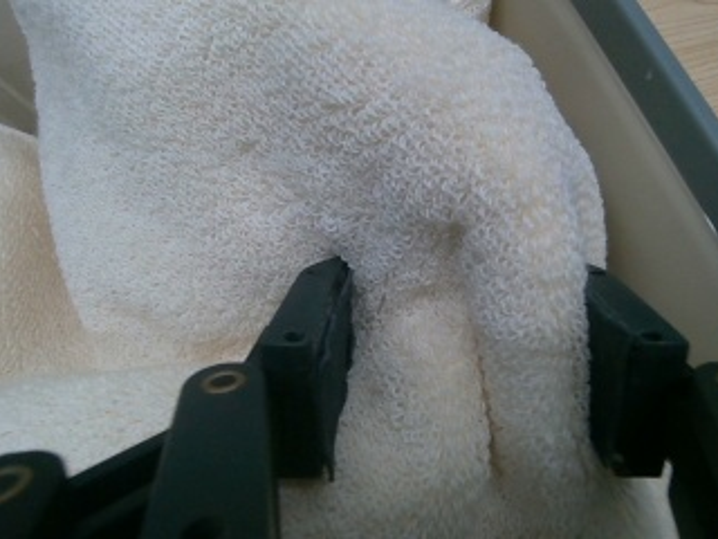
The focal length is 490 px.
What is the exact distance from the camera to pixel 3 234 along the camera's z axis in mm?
129

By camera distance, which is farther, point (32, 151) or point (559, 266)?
point (32, 151)

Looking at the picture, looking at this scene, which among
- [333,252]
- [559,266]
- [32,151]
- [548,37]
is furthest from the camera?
[32,151]

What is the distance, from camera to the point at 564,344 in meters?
0.078

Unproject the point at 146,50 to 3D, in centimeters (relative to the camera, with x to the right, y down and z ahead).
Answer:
(-4.0, -4.2, 9.6)

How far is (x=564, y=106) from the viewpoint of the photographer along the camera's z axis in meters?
0.128

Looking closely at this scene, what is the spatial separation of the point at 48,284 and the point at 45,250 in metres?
0.010

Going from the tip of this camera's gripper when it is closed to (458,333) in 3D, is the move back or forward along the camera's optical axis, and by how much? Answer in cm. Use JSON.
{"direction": "back", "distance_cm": 2.3}

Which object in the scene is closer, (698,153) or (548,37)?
(698,153)

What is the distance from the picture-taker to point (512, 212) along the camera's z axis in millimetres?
80

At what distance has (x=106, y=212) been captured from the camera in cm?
11.9

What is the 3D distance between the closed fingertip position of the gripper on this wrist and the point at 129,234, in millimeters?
74

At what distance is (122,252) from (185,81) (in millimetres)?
45

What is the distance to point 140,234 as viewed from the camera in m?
0.116

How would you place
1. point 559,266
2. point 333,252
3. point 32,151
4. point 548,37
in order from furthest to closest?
point 32,151
point 548,37
point 333,252
point 559,266

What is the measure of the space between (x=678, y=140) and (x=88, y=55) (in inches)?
4.74

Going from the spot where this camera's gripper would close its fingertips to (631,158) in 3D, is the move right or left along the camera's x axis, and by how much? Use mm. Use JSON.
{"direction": "right", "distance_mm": 44}

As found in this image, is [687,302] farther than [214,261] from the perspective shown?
No

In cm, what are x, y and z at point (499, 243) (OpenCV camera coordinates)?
(2.4, -0.4, 8.0)

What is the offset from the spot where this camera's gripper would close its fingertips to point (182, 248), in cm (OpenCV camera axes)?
(-5.9, -1.2, 0.1)

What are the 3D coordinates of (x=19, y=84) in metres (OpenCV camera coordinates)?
(-0.124, -0.068, 0.189)

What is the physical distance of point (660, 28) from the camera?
0.207 meters

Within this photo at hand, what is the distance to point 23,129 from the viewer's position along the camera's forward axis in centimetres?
19.8

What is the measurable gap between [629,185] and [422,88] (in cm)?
6.1

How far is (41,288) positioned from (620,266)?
0.468 feet

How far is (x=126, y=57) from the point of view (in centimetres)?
9.7

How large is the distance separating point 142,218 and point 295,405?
66mm
